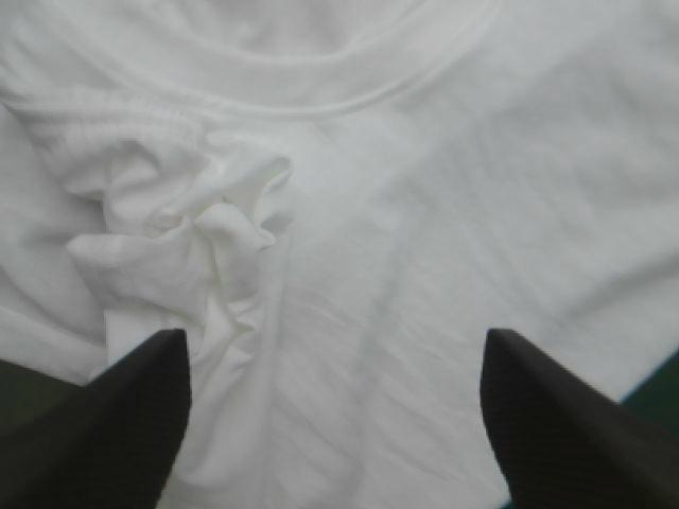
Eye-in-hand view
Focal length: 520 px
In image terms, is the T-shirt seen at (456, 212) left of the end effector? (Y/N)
N

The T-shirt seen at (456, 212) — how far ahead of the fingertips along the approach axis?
~4.3 in

